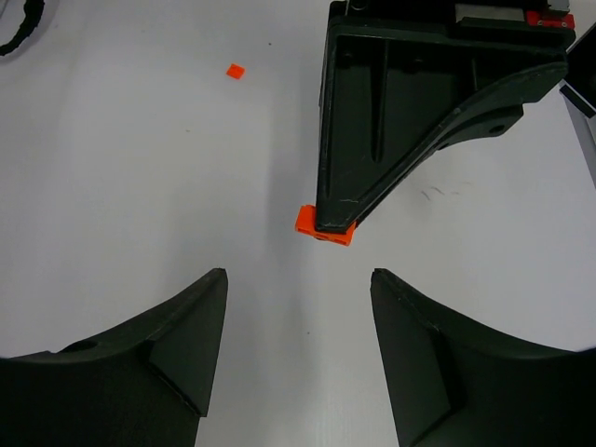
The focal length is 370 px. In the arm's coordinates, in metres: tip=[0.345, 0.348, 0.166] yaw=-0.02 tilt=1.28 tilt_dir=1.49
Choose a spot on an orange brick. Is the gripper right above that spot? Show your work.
Orange brick: at (305, 220)
Where the gripper would land: (263, 338)
Gap right in the picture ≈ 0.002 m
Gap up in the picture ≈ 0.023 m
Picture right, in the arm's axes = (cos(yaw), sin(yaw)) = (cos(-0.02), sin(-0.02)) = (1.000, -0.020)
Picture up, in the arm's axes = (-sin(yaw), cos(yaw)) = (0.020, 1.000)
Move = gap right * picture right + gap up * picture up = 0.002 * (1.000, -0.020) + 0.023 * (0.020, 1.000) = (0.002, 0.023) m
Target = tip + move = (0.345, 0.348) + (0.002, 0.023) = (0.347, 0.371) m
Distance to move = sqrt(0.002^2 + 0.023^2) = 0.023 m
Lined up (within 0.02 m)? 0.023 >= 0.02, so no
